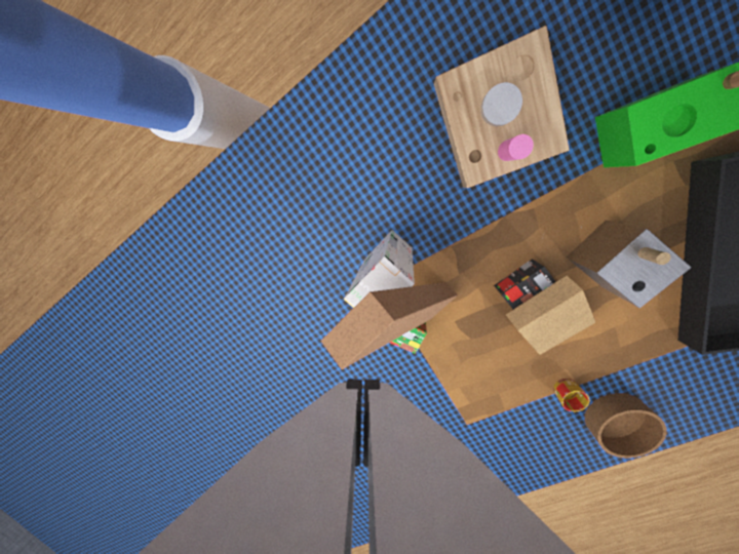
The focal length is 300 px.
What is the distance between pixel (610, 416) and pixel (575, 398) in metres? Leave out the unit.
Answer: 0.042
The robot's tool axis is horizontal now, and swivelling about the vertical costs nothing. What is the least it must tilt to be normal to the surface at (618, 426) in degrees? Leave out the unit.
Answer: 90
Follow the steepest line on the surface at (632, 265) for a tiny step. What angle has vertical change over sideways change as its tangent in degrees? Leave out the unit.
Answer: 0
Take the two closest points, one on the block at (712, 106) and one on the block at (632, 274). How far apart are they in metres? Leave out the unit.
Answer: 0.061
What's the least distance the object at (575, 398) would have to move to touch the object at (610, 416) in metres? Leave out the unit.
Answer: 0.032
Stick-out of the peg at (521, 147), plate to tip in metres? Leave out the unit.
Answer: 0.038
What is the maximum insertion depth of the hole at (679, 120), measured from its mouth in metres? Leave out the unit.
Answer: 0.007
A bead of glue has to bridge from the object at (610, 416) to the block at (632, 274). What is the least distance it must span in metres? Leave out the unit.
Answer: 0.170
